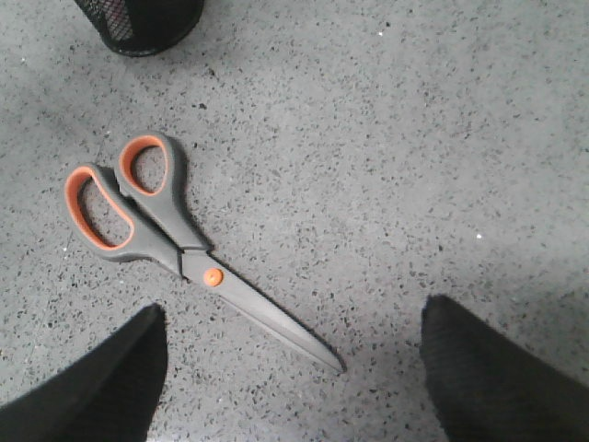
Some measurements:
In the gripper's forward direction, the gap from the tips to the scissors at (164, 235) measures 13.8 centimeters.
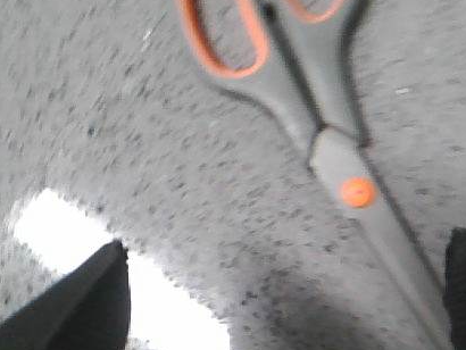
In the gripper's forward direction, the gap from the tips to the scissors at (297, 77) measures 9.0 centimeters.
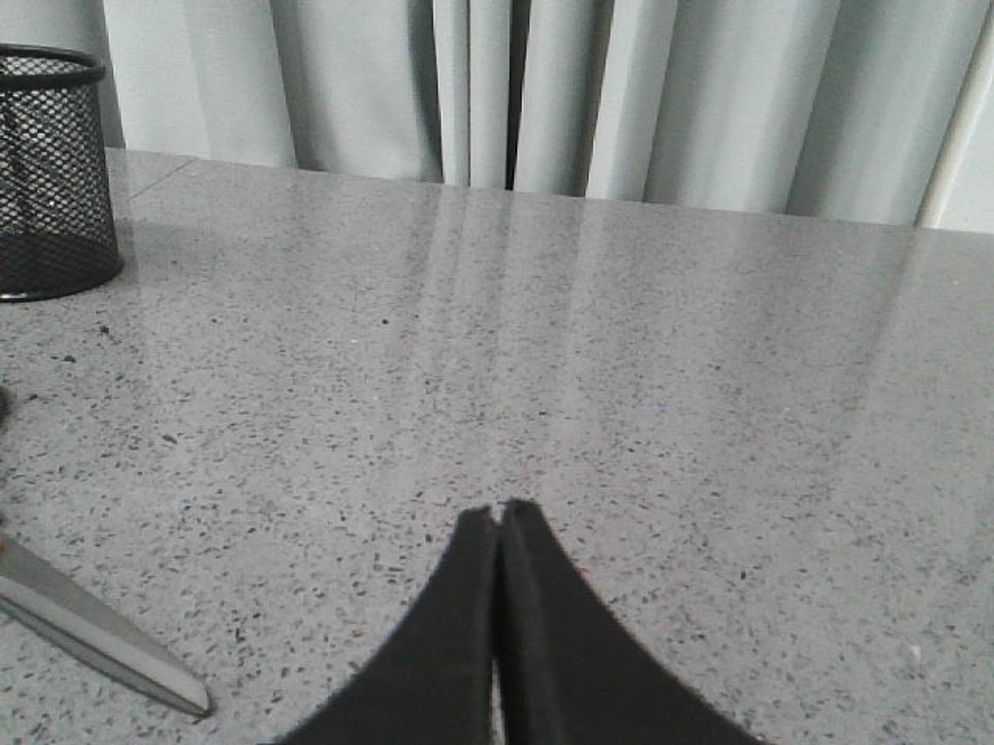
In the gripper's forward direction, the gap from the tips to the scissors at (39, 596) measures 6.1 centimeters.
